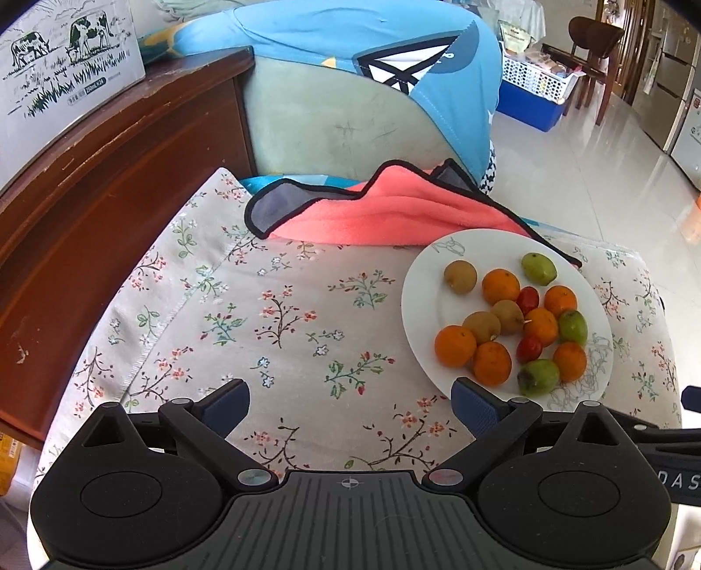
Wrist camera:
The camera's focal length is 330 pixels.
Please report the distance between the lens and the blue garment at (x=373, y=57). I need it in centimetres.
approx. 27 centimetres

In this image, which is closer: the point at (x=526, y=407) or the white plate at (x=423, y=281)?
the point at (x=526, y=407)

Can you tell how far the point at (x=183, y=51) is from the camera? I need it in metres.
approx. 0.31 metres

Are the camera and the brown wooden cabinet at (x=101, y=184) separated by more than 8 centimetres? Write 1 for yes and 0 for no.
1

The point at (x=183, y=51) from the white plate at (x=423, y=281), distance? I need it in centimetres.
approx. 44 centimetres

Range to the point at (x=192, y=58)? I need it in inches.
approx. 11 inches

